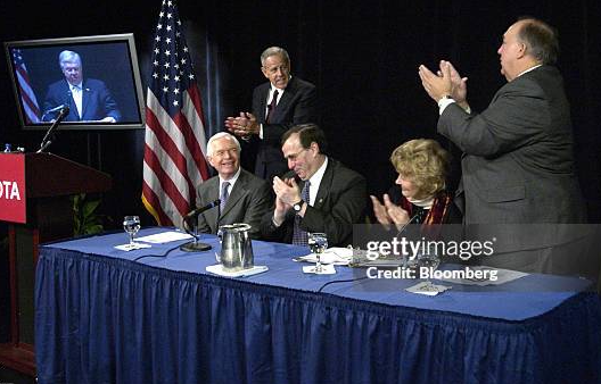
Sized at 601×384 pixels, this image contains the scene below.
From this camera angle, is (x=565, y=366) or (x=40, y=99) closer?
(x=565, y=366)

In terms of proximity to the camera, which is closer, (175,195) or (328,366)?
(328,366)

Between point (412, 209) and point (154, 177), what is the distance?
209cm

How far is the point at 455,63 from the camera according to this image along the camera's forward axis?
4.73 meters

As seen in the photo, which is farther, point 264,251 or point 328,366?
point 264,251

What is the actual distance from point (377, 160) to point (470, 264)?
7.33ft

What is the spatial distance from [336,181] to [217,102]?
2.91 m

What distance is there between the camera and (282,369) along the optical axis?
8.27ft

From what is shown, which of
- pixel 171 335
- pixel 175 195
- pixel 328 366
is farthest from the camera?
pixel 175 195

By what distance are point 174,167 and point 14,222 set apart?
136cm

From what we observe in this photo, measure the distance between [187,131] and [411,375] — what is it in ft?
9.97

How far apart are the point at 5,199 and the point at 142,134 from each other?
10.8 ft

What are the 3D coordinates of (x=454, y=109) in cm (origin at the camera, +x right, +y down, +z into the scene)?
(57, -31, 283)

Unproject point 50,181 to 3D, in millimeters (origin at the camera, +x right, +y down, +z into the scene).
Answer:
(-1187, -51, 3607)

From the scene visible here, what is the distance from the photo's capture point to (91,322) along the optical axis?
10.5 ft

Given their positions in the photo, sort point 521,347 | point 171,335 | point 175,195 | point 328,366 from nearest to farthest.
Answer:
point 521,347 < point 328,366 < point 171,335 < point 175,195

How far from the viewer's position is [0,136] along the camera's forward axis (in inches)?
268

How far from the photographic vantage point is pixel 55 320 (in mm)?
3369

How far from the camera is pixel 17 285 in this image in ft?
12.4

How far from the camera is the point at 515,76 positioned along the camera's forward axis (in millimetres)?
2886

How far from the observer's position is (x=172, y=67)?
16.3 feet

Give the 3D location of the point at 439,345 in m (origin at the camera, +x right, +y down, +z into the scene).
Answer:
(0.40, 0.44, 2.19)

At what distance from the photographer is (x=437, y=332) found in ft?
7.17
